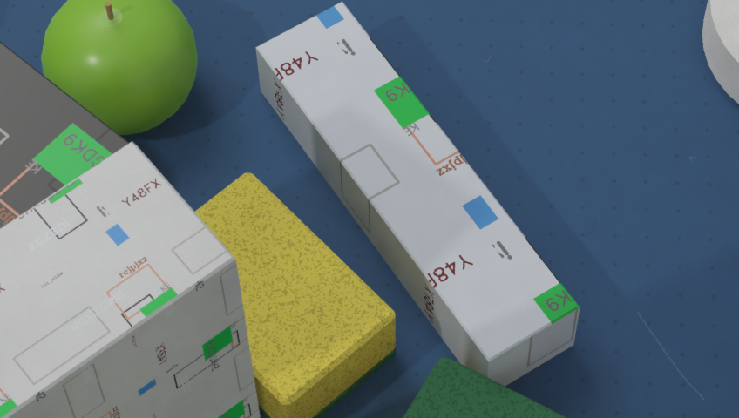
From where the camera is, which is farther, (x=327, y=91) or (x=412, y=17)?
(x=412, y=17)

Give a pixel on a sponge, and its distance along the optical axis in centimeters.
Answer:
[298,305], 82.5 centimeters

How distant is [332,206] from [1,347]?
1.121 ft

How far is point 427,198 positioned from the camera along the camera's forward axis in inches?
33.50

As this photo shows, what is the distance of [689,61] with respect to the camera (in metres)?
0.926

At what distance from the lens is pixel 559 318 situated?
82.3cm

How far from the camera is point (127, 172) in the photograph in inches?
23.20

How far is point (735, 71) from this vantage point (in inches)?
35.25

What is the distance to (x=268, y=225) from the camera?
0.844 m

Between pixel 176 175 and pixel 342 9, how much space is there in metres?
0.103

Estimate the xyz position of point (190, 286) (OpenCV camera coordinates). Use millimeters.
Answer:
(-50, 22, 571)

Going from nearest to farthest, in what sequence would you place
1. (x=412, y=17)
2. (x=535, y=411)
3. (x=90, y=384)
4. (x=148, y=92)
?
(x=90, y=384), (x=535, y=411), (x=148, y=92), (x=412, y=17)

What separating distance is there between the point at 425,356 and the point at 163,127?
0.162 m

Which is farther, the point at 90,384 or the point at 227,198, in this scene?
the point at 227,198

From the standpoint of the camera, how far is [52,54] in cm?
87.3

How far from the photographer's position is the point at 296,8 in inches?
37.14

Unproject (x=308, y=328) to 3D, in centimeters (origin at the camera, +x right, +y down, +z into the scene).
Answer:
(-2.5, 4.8, 82.0)

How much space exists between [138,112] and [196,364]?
11.11 inches
